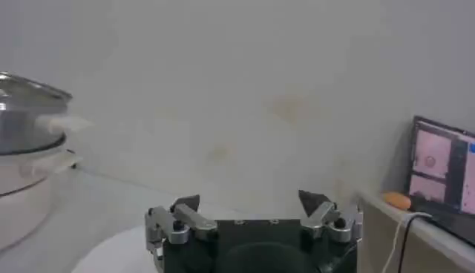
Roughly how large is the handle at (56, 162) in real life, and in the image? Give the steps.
Physical span ≈ 8.6 cm
Opposite edges: (22, 173), (79, 156)
Apparent span = √((79 − 22)² + (173 − 156)²) = 59 px
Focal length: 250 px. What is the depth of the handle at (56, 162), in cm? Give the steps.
Distance = focal length × physical span ÷ apparent span = 250 × 8.6 ÷ 59 = 36.4 cm
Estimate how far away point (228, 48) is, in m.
0.611
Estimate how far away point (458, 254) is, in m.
0.393
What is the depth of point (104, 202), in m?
0.536
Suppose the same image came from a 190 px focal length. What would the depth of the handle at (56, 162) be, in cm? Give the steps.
Distance = focal length × physical span ÷ apparent span = 190 × 8.6 ÷ 59 = 27.7 cm
